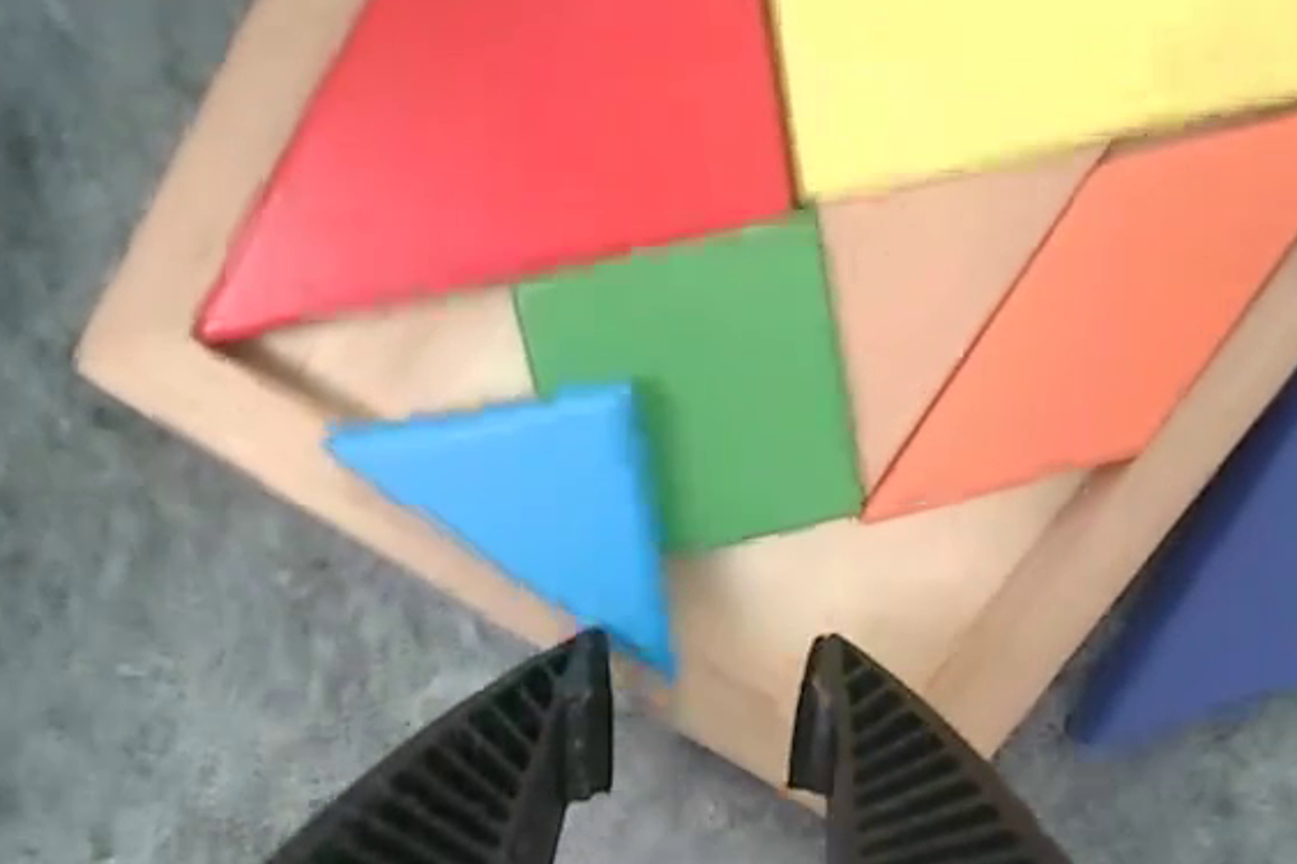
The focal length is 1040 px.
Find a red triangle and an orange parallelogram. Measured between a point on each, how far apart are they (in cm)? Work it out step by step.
Red triangle: at (556, 114), depth ≈ 11.6 cm
Orange parallelogram: at (1129, 298), depth ≈ 12.7 cm
Offset in the image plane ≈ 7.1 cm
Depth offset = 12.7 − 11.6 = 1.1 cm
Straight-line distance = √(offset in the image plane² + depth offset²) = √(7.1² + 1.1²) = 7.2 cm
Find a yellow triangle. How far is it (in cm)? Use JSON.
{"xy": [1014, 47], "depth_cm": 12.0}
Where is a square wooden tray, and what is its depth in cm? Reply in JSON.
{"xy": [150, 344], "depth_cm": 11.9}
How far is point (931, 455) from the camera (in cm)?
13.0
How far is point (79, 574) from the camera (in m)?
0.134
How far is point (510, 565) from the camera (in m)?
0.124
